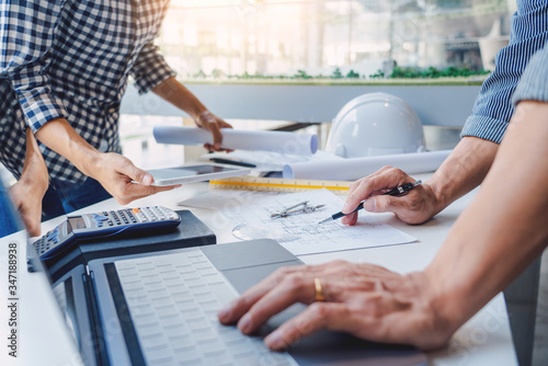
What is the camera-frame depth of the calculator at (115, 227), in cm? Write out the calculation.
Edges: (34, 248), (176, 211)
True size across the view ≈ 23.3 cm
Size in pixels = √((176 - 34)² + (248 - 211)²) = 147 px
Focal length ≈ 450 px
Distance = focal length × true size / size in pixels = 450 × 23.3 / 147 = 71.3 cm
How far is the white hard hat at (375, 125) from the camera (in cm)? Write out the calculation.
Edges: (327, 139), (423, 130)
True size across the view ≈ 30.1 cm
Size in pixels = √((423 - 327)² + (139 - 130)²) = 96 px
Distance = focal length × true size / size in pixels = 450 × 30.1 / 96 = 141.1 cm
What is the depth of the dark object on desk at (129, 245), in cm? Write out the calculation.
Edges: (43, 264), (205, 224)
True size across the view ≈ 25.3 cm
Size in pixels = √((205 - 43)² + (264 - 224)²) = 167 px
Distance = focal length × true size / size in pixels = 450 × 25.3 / 167 = 68.2 cm
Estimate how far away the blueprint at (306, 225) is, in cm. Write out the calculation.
Edges: (221, 210), (416, 240)
True size across the view ≈ 36.1 cm
Size in pixels = √((416 - 221)² + (240 - 210)²) = 197 px
Distance = focal length × true size / size in pixels = 450 × 36.1 / 197 = 82.5 cm
